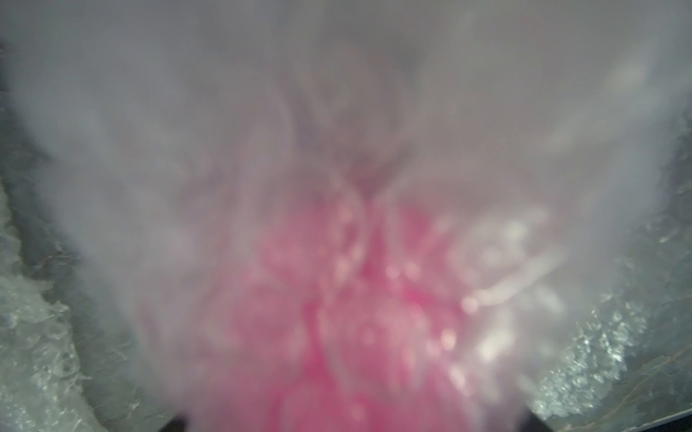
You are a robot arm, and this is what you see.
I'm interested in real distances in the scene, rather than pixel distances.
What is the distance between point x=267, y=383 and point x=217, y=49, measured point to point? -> About 114mm.
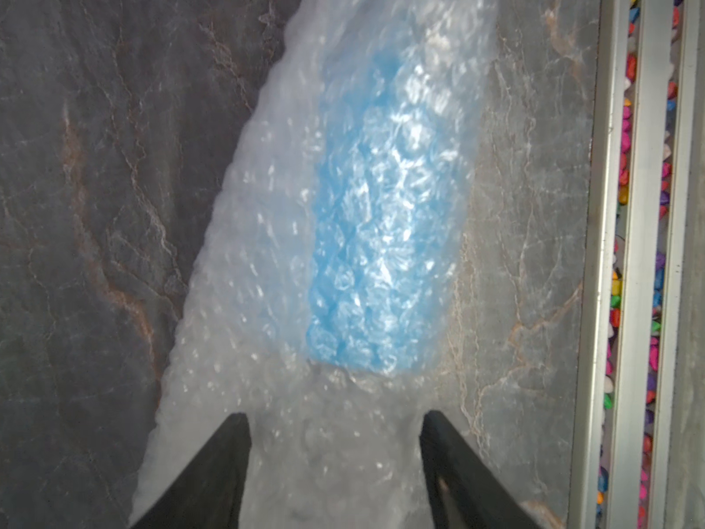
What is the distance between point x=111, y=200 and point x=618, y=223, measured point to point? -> About 300mm.
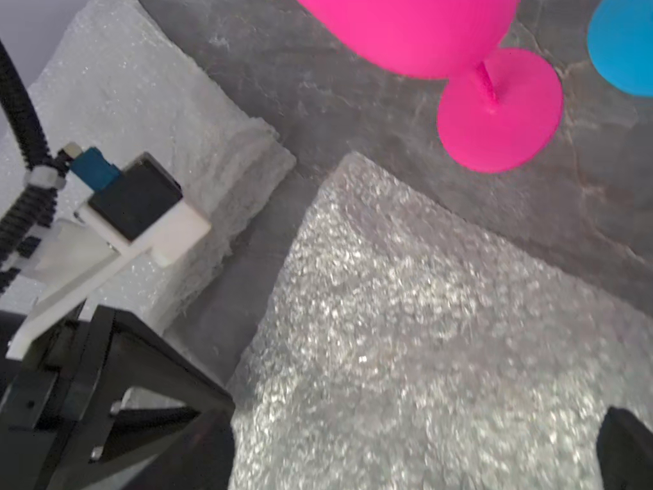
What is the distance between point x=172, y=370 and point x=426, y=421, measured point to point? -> About 130mm.
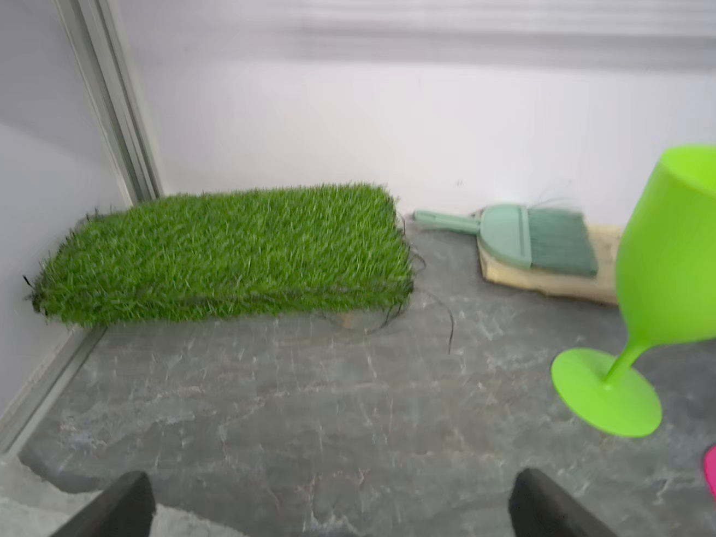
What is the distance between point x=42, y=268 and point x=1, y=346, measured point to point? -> About 73mm.
